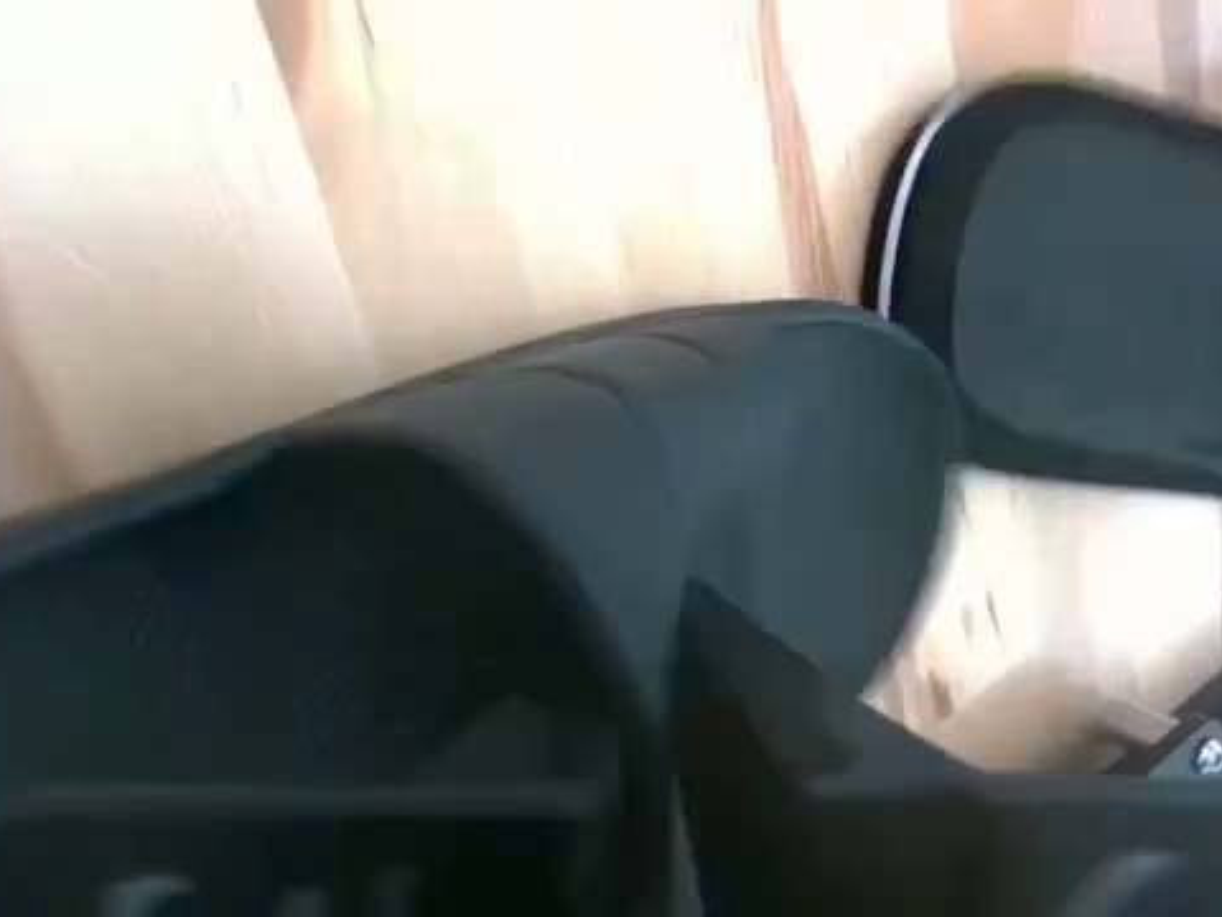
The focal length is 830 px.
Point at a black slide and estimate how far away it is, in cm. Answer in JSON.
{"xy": [1129, 263], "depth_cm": 18.6}
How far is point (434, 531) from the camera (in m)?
0.12
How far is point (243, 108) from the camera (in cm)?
11.6
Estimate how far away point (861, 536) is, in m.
0.17
